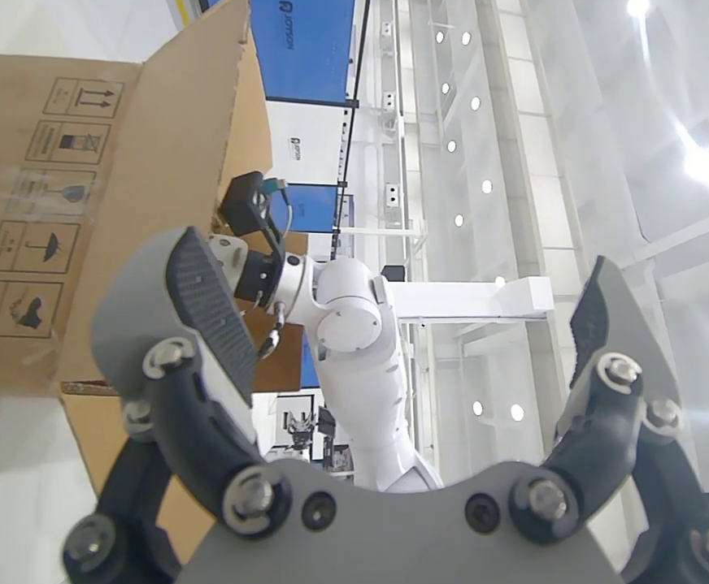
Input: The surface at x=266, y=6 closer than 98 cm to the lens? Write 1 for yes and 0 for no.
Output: 0
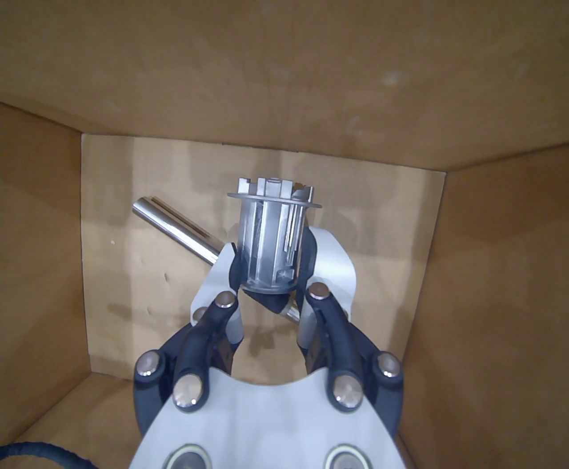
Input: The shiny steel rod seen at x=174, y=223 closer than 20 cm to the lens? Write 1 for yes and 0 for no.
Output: 1
